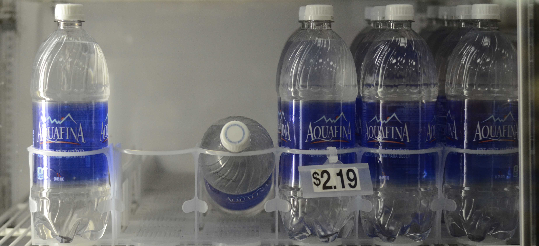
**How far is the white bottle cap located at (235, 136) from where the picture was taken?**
708 mm

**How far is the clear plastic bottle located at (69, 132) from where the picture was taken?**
702 mm

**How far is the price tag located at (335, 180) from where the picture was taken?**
699 mm

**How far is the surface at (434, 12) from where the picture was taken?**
849 mm

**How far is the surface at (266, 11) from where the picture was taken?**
852 mm

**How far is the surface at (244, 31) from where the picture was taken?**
857 mm

